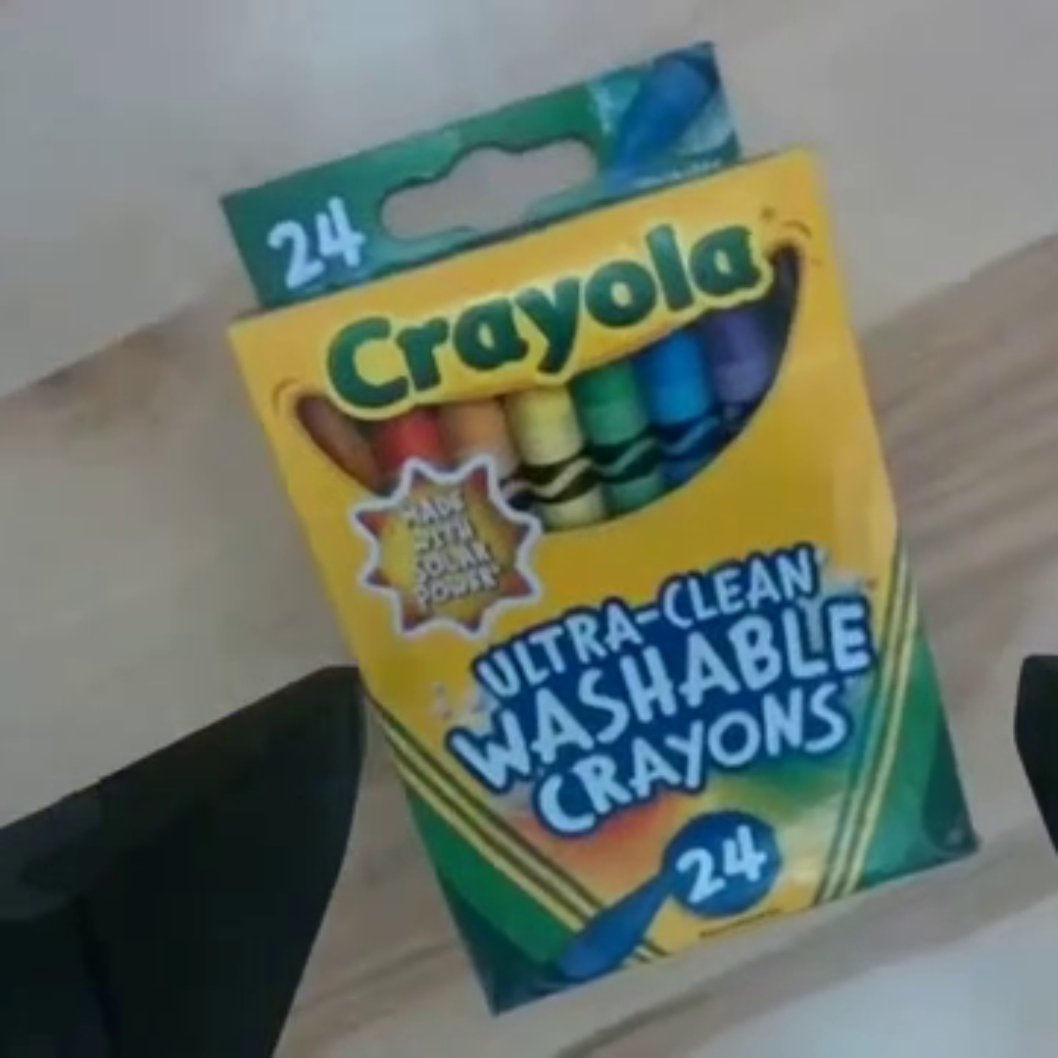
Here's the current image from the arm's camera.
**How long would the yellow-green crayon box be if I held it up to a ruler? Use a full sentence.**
The longest visible dimension of the yellow-green crayon box is 11.7 cm.

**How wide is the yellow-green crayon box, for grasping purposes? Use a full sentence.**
Width-wise, the yellow-green crayon box comes in at 7.0 cm.

